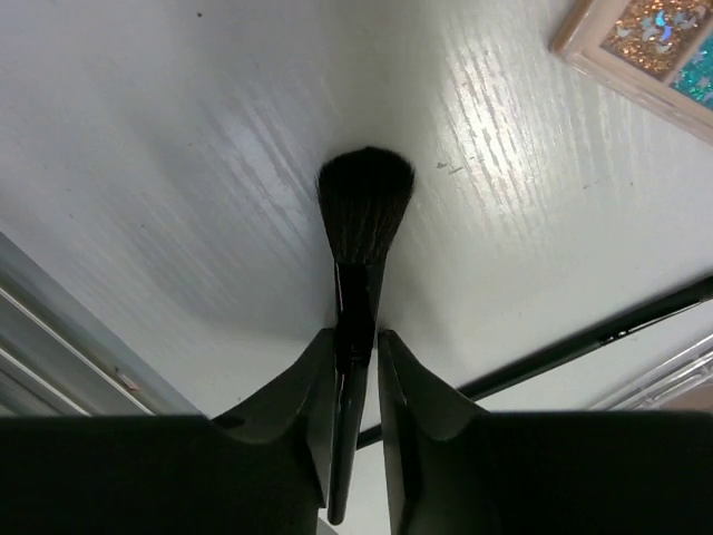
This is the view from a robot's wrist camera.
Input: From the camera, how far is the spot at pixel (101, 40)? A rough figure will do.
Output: I'd estimate 10 cm.
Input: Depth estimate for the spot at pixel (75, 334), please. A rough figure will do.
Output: Estimated at 15 cm.
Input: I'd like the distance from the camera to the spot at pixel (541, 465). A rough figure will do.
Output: About 3 cm from the camera.
